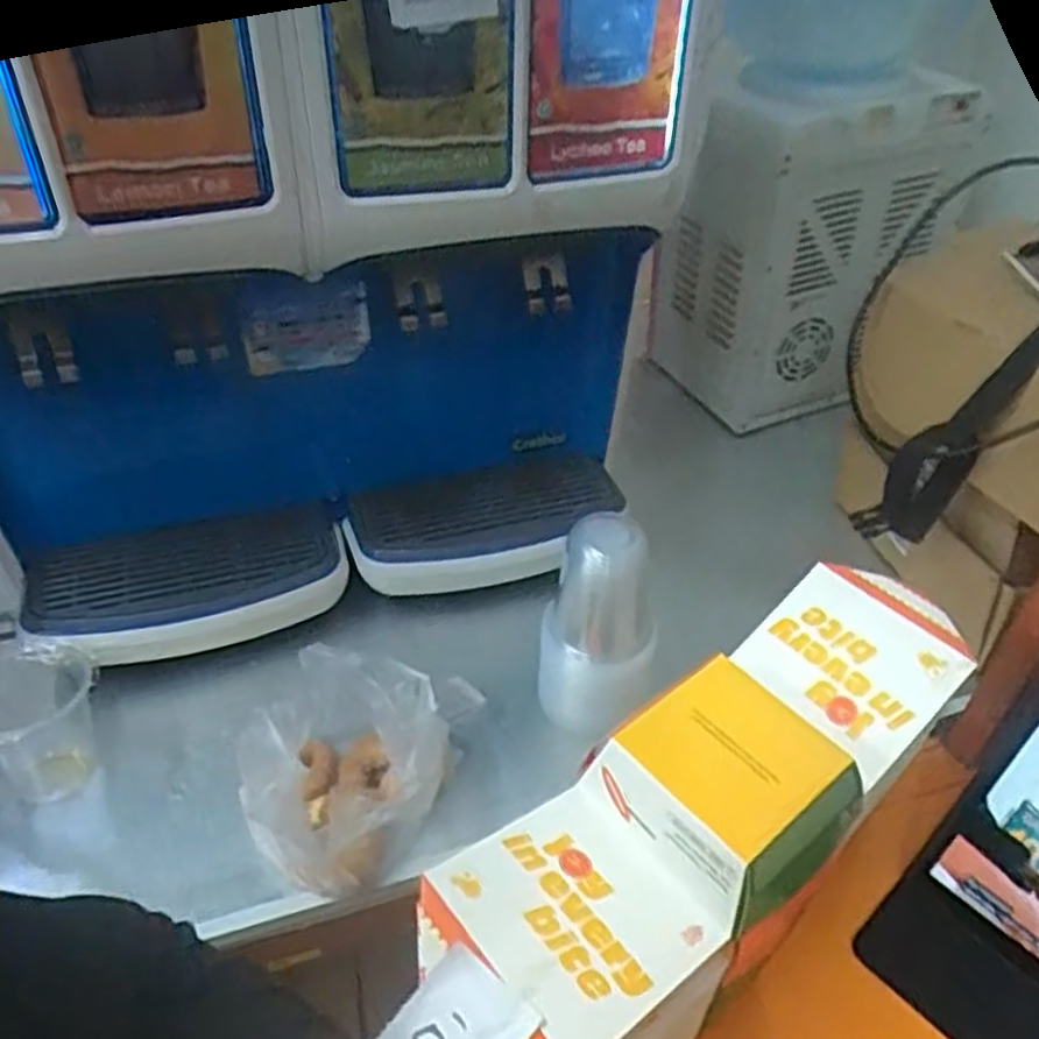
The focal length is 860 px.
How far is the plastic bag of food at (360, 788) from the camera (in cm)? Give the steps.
Edge pixels: (399, 661), (280, 877)
Physical span ≈ 17.6 cm
Span in pixels = √((399 − 280)² + (877 − 661)²) = 247 px
Distance = focal length × physical span / span in pixels = 860 × 17.6 / 247 = 61.3 cm
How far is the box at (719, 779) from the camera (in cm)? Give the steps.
Edge pixels: (671, 688), (810, 878)
Physical span ≈ 12.2 cm
Span in pixels = √((810 − 671)² + (878 − 688)²) = 235 px
Distance = focal length × physical span / span in pixels = 860 × 12.2 / 235 = 44.6 cm
